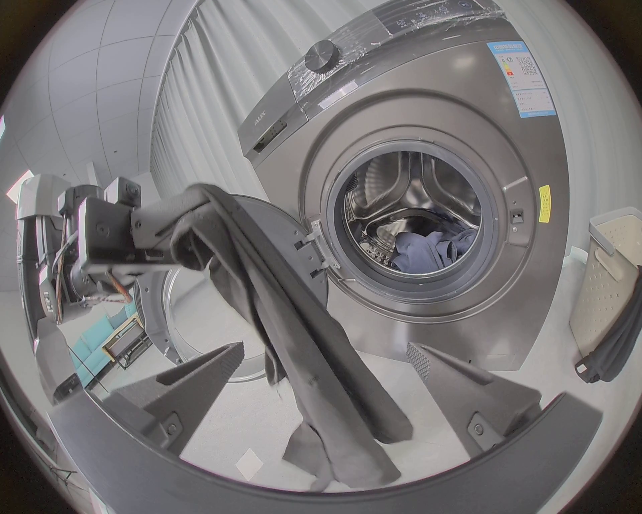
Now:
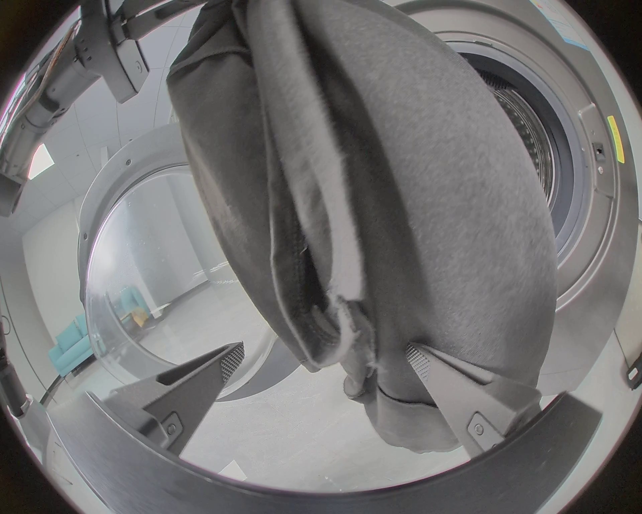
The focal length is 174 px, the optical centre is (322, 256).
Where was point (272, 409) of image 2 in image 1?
[286, 386]
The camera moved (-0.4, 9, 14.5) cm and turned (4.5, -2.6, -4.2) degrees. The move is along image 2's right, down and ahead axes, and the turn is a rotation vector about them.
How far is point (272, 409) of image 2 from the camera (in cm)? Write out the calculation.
In image 1: (286, 386)
Lens distortion: too large to triangulate
Depth ≈ 42.3 cm
